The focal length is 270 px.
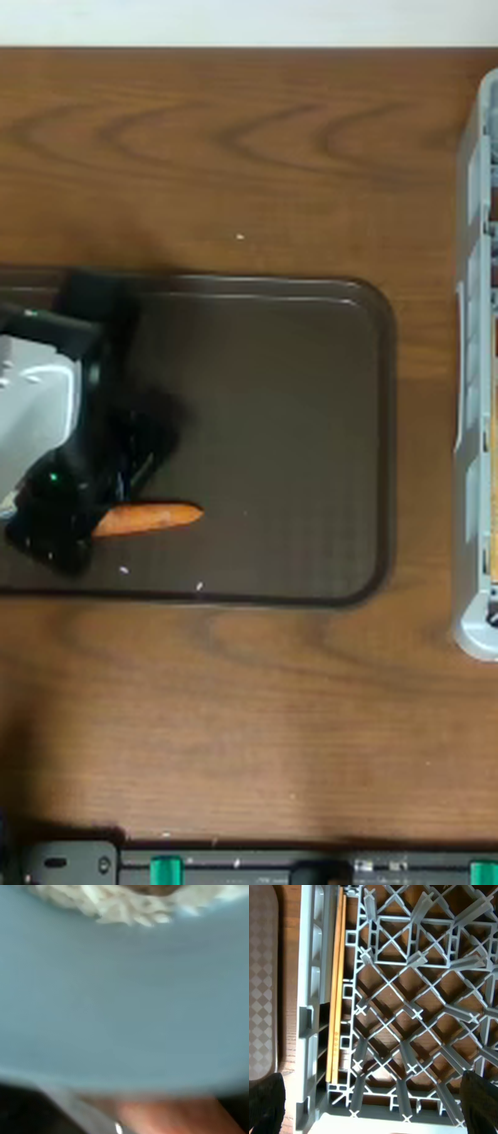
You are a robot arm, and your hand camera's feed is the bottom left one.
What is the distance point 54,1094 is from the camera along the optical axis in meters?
0.12

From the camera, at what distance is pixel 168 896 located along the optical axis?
0.161ft

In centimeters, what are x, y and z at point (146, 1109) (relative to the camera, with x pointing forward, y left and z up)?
(6.9, -0.6, -2.6)

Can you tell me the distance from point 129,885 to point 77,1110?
0.334 ft

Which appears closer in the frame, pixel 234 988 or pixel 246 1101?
pixel 234 988

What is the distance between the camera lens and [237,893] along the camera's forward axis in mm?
45

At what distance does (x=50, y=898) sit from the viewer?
56mm

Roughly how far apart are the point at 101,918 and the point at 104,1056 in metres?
0.03

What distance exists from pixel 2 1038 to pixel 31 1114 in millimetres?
65

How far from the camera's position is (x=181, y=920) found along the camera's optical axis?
5.0cm

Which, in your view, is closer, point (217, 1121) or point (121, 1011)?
point (121, 1011)

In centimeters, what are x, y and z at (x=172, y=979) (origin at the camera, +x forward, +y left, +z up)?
(4.4, -0.8, 0.5)

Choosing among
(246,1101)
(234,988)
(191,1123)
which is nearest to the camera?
(234,988)

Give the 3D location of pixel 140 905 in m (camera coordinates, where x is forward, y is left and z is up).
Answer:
(0.052, -0.003, 0.020)

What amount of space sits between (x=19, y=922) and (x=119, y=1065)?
0.04m

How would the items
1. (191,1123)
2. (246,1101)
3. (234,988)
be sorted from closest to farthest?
(234,988) < (191,1123) < (246,1101)

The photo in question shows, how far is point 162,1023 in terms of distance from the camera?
4.0 centimetres

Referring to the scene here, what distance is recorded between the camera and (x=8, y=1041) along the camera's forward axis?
0.04 metres

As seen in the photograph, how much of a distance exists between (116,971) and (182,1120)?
1.91 inches

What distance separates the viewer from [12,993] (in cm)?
4.7

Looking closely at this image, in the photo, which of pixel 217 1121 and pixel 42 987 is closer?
pixel 42 987

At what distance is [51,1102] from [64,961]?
8.9cm

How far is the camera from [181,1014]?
0.04 metres
